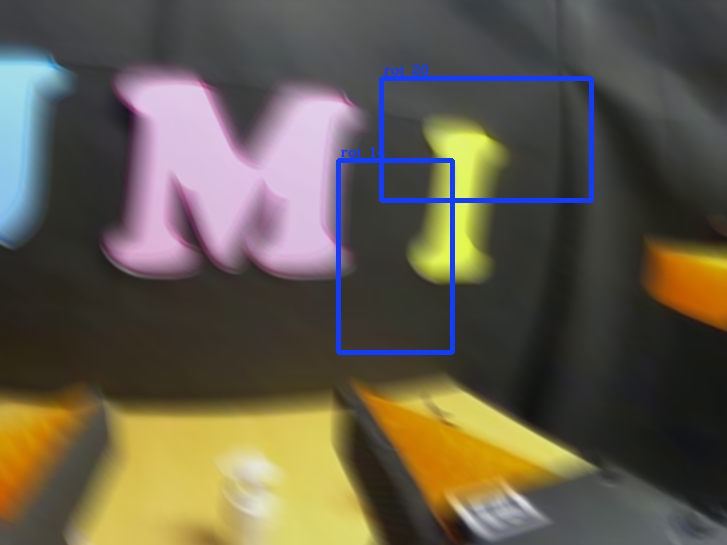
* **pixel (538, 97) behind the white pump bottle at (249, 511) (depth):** 0.51 m
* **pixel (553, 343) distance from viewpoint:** 1.04 m
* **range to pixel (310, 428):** 0.79 m
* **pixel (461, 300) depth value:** 0.92 m
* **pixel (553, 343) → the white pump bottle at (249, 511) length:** 0.83 m
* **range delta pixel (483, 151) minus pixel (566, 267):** -0.16 m
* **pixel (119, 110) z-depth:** 0.56 m
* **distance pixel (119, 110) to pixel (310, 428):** 0.65 m
